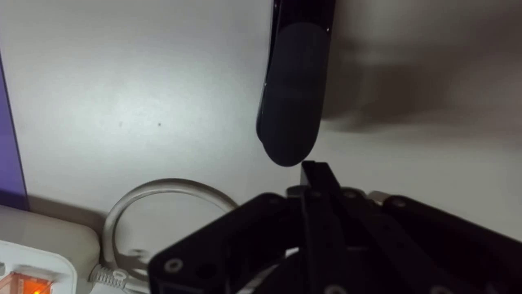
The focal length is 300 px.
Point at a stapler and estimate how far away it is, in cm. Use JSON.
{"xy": [295, 93], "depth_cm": 17.1}
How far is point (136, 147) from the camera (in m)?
0.25
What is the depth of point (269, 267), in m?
0.12
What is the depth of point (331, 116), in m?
0.24
